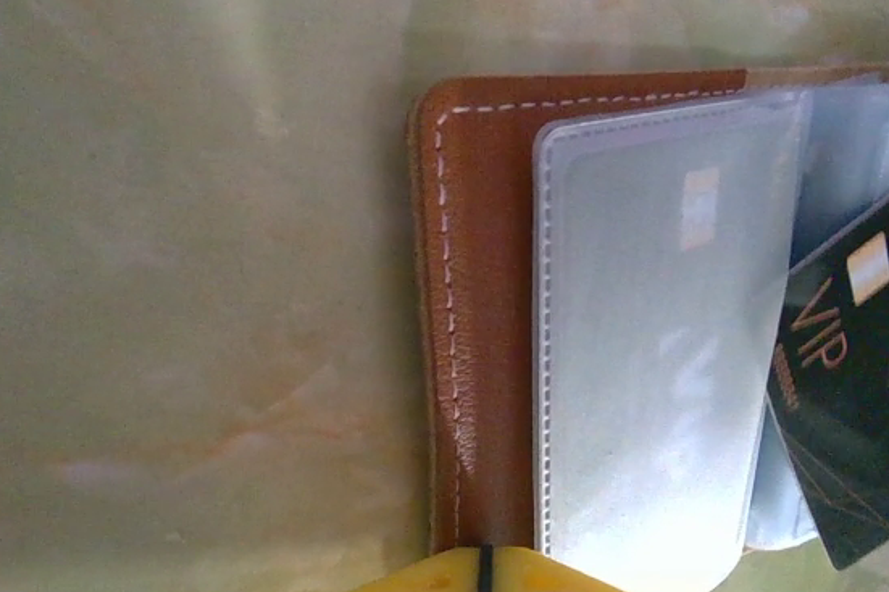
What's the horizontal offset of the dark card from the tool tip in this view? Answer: right by 2.9in
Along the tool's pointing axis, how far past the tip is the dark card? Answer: around 1.3in
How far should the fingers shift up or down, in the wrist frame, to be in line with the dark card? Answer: up by 0.4in
